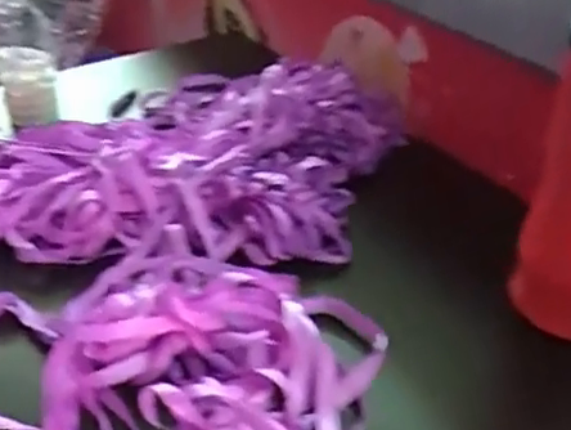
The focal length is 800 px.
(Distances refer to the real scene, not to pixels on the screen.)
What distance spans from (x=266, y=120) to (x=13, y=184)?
0.679 feet

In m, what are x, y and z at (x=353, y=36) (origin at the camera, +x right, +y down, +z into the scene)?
(0.063, -0.170, 0.770)

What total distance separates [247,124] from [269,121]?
1.8cm

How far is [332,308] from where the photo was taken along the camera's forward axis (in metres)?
0.510

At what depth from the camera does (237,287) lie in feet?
1.541

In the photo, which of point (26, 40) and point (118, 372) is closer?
point (118, 372)

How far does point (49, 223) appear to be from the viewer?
557 mm

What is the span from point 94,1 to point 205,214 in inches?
9.39

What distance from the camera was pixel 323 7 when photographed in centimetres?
84.3

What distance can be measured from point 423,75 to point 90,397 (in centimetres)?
40.5

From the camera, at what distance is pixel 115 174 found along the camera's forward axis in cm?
57.7

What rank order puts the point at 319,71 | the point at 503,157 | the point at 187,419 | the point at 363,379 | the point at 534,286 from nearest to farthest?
the point at 187,419 → the point at 363,379 → the point at 534,286 → the point at 503,157 → the point at 319,71

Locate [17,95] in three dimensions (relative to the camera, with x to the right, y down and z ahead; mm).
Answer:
(-251, -112, 724)

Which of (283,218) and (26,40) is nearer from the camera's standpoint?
(283,218)

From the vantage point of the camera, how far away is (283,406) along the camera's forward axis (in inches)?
16.85

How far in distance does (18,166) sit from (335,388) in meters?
0.315

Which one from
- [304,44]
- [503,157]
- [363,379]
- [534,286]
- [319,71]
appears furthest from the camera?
[304,44]

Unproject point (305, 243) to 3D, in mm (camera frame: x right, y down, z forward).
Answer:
(13, 20, 553)

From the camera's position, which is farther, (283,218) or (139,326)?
(283,218)

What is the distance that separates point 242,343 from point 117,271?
0.361 feet

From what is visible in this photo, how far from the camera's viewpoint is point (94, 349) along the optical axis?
44.3 centimetres

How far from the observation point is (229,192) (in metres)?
0.575

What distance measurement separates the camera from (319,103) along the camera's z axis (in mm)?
651
